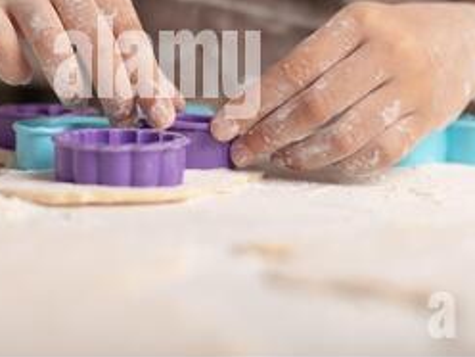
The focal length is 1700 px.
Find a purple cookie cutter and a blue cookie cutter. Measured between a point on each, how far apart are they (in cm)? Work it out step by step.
Purple cookie cutter: pixel (121, 158), depth: about 83.8 cm
Blue cookie cutter: pixel (45, 139), depth: about 88.2 cm
Gap across the image: about 4.1 cm
Depth gap = 88.2 - 83.8 = 4.4 cm
Distance = sqrt(gap across the image^2 + depth gap^2) = sqrt(4.1^2 + 4.4^2) = 6.0 cm
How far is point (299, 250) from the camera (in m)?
0.75
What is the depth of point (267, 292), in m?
0.71
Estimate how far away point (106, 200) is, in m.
0.82
